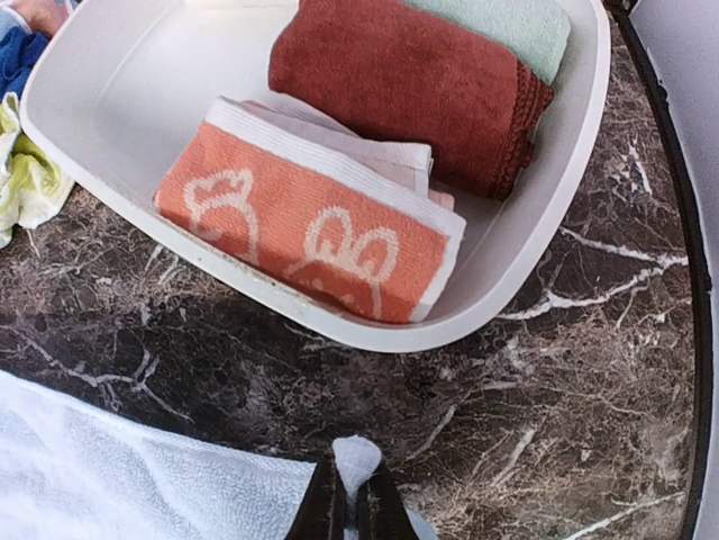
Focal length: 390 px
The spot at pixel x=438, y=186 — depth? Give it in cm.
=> around 22 centimetres
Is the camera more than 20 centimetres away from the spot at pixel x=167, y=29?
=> yes
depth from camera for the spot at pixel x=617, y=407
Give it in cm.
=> around 20 centimetres
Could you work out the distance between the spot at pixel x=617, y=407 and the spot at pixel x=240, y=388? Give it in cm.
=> around 24 centimetres
